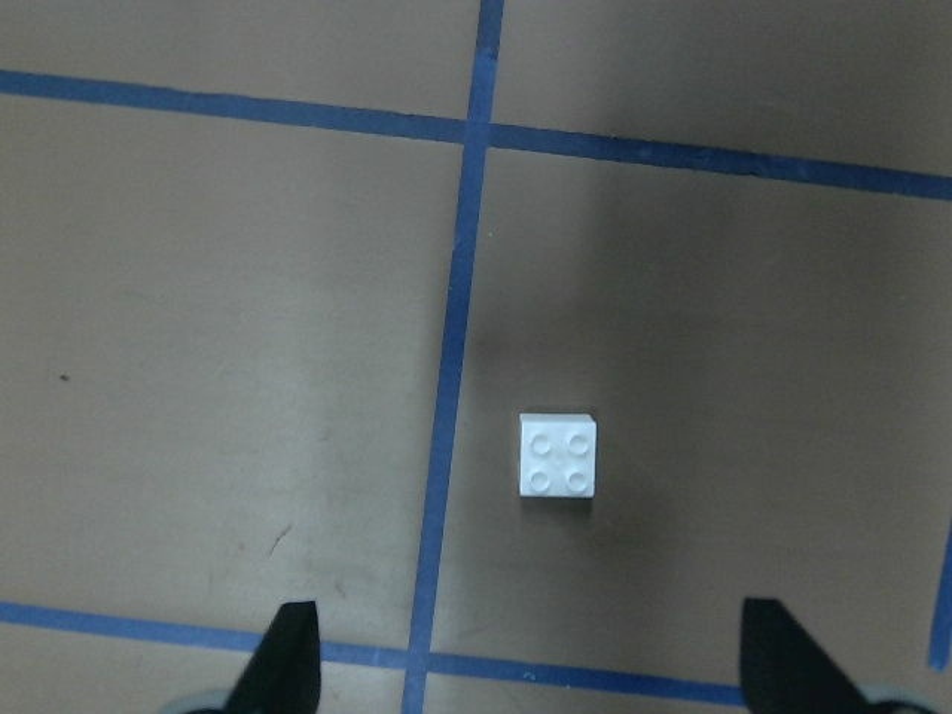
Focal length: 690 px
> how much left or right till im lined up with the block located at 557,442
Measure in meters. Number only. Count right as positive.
0.020
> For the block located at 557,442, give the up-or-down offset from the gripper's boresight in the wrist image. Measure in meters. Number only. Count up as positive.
0.006
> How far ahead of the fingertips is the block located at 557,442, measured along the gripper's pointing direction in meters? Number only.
0.138
